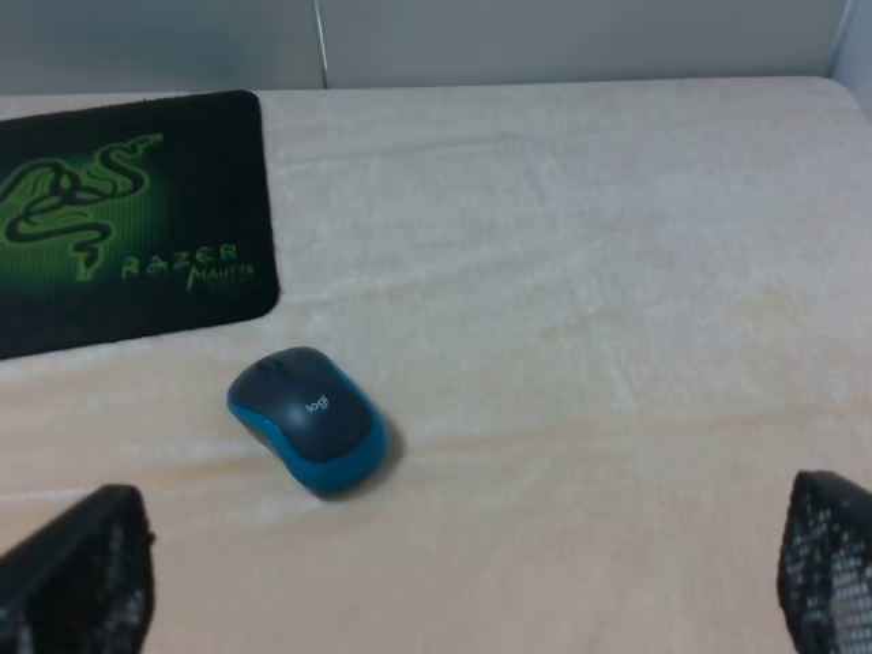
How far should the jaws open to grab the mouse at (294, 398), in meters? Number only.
0.052
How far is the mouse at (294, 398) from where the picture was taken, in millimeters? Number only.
402
